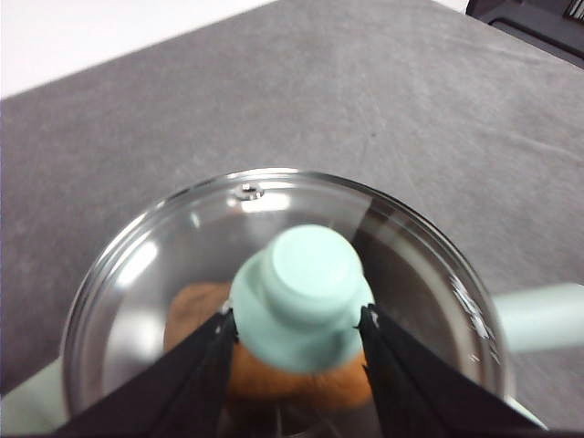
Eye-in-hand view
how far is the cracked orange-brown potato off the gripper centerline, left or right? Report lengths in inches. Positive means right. 0.6
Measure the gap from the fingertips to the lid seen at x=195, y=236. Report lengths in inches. 2.8
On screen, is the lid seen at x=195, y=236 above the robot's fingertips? yes
